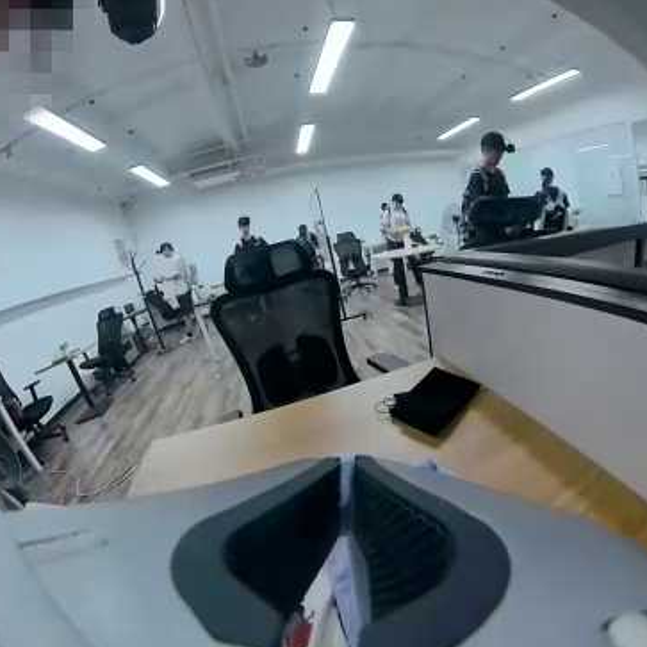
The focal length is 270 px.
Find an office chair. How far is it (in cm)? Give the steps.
Position in the image: (289, 337)
Opposite edges: (225, 341), (337, 306)
Size in pixels = sqrt((337 - 225)^2 + (341 - 306)^2) = 117 px
Real size: about 47.5 cm
Distance = focal length * real size / size in pixels = 270 * 47.5 / 117 = 109.6 cm
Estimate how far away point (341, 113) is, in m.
4.31
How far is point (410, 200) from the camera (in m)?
5.53
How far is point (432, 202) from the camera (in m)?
5.60
